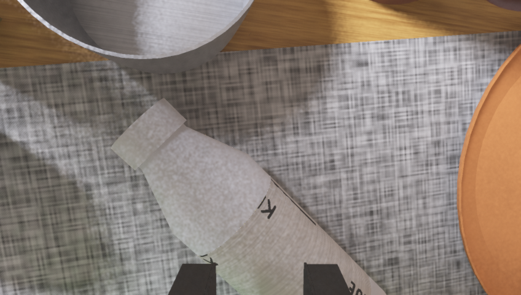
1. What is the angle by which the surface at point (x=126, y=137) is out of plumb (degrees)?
70
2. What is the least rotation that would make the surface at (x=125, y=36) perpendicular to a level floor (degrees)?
90
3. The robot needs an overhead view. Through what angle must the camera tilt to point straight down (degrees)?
11
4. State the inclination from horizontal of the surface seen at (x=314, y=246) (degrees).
43
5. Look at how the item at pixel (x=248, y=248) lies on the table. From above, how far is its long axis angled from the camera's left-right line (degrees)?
46
